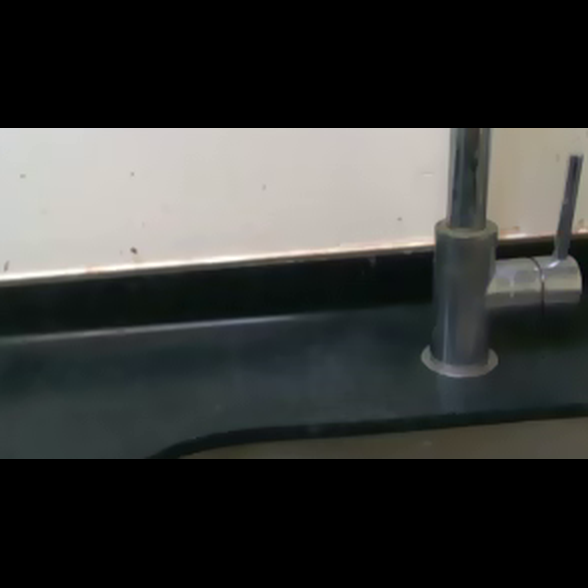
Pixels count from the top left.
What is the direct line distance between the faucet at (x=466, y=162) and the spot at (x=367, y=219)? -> 0.125 metres
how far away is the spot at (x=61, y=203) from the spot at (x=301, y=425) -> 0.244 metres
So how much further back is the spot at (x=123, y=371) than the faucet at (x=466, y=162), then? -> 0.074 metres
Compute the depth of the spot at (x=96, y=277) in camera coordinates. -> 0.491 metres
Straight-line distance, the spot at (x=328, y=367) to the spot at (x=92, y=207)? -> 0.209 metres
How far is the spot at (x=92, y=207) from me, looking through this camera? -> 0.481 metres
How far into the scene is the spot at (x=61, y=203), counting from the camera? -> 0.479 metres
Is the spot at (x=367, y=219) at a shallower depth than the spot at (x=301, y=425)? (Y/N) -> N
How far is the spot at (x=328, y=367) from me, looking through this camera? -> 0.444 metres
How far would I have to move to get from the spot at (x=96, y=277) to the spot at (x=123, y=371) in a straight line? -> 0.081 metres
